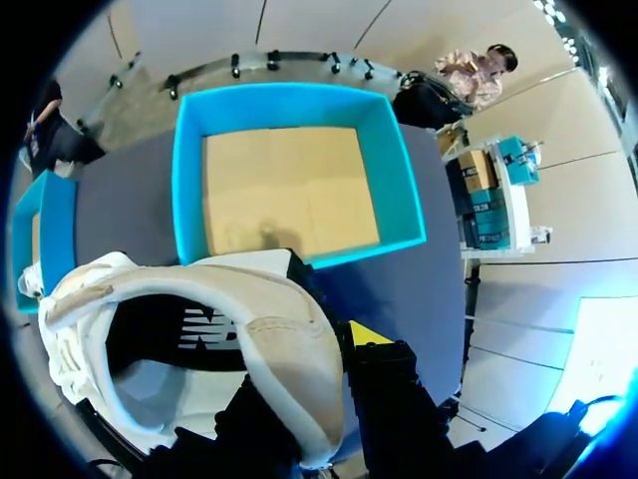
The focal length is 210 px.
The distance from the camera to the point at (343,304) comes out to 43.0 cm.
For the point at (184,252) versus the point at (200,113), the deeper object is the point at (200,113).
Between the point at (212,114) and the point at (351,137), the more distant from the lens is the point at (351,137).
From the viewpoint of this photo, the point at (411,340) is 49.3 cm away.
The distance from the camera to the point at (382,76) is 153.5 cm.
